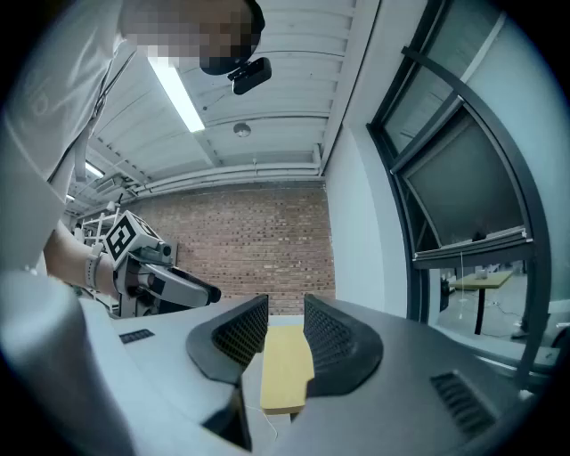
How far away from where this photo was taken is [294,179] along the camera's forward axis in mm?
2383

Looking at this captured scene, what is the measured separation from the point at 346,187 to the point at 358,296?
1269 mm

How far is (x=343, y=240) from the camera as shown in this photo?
1.72 meters

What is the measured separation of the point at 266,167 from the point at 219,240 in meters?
1.45

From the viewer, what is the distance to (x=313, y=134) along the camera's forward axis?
6.072 feet

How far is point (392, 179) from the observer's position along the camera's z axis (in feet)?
3.47

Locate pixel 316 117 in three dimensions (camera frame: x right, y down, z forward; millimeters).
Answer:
(411, -1596, 1557)

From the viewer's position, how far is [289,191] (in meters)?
2.38

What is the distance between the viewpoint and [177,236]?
2170mm

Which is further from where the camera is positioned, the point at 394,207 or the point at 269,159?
the point at 269,159

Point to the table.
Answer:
(287, 370)

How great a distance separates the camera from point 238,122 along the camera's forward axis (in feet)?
5.07

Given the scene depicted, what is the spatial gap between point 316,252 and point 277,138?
1.95m

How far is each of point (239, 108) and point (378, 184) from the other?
1898 millimetres

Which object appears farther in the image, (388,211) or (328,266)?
(328,266)

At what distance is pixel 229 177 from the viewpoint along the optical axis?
2.13 metres

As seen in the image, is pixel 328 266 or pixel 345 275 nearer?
pixel 345 275

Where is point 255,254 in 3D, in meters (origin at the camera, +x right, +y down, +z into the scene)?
(-0.520, 0.397, 2.105)
